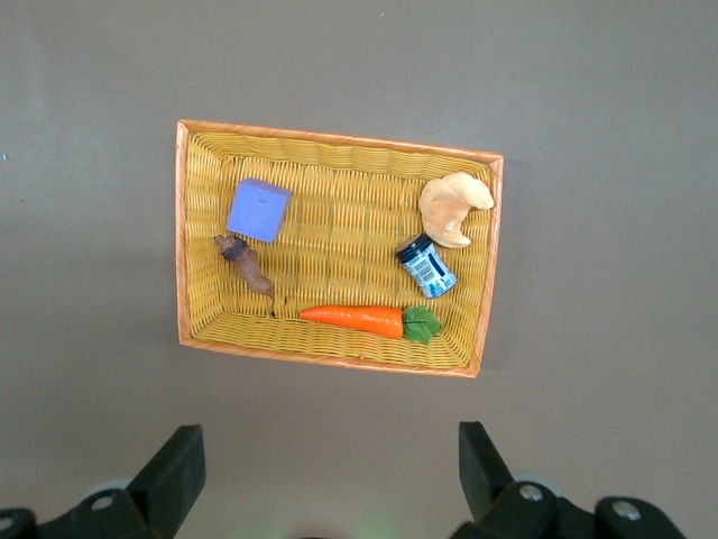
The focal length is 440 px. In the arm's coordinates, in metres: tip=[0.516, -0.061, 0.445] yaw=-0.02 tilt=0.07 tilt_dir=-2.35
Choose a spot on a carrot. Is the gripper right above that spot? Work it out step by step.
Carrot: pixel (383, 320)
Spot straight below the gripper: (365, 263)
Offset right in the picture ≈ 0.022 m
Offset up in the picture ≈ -0.071 m
Picture right, in the arm's axes = (cos(yaw), sin(yaw)) = (cos(-0.02), sin(-0.02)) = (1.000, -0.020)
Picture up, in the arm's axes = (-sin(yaw), cos(yaw)) = (0.020, 1.000)
Move = offset right × picture right + offset up × picture up = 0.022 × (1.000, -0.020) + (-0.071) × (0.020, 1.000) = (0.021, -0.071) m
Target = tip + move = (0.516, -0.061) + (0.021, -0.071) = (0.537, -0.132) m
Length of the move = √(0.021² + (-0.071)²) = 0.074 m
Lined up (within 0.02 m)? 0.074 ≥ 0.02, so no
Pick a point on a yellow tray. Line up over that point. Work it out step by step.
Yellow tray: pixel (355, 185)
Spot straight below the gripper: (365, 263)
Offset right in the picture ≈ -0.012 m
Offset up in the picture ≈ 0.103 m
Picture right, in the arm's axes = (cos(yaw), sin(yaw)) = (cos(-0.02), sin(-0.02)) = (1.000, -0.020)
Picture up, in the arm's axes = (-sin(yaw), cos(yaw)) = (0.020, 1.000)
Move = offset right × picture right + offset up × picture up = -0.012 × (1.000, -0.020) + 0.103 × (0.020, 1.000) = (-0.010, 0.103) m
Target = tip + move = (0.516, -0.061) + (-0.010, 0.103) = (0.506, 0.042) m
Length of the move = √((-0.010)² + 0.103²) = 0.103 m
Lined up already (within 0.02 m)? 0.103 ≥ 0.02, so no
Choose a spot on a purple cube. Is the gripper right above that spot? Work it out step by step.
Purple cube: pixel (260, 202)
Spot straight below the gripper: (365, 263)
Offset right in the picture ≈ -0.122 m
Offset up in the picture ≈ 0.084 m
Picture right, in the arm's axes = (cos(yaw), sin(yaw)) = (cos(-0.02), sin(-0.02)) = (1.000, -0.020)
Picture up, in the arm's axes = (-sin(yaw), cos(yaw)) = (0.020, 1.000)
Move = offset right × picture right + offset up × picture up = -0.122 × (1.000, -0.020) + 0.084 × (0.020, 1.000) = (-0.120, 0.086) m
Target = tip + move = (0.516, -0.061) + (-0.120, 0.086) = (0.396, 0.025) m
Length of the move = √((-0.120)² + 0.086²) = 0.148 m
Lined up (within 0.02 m)? 0.148 ≥ 0.02, so no
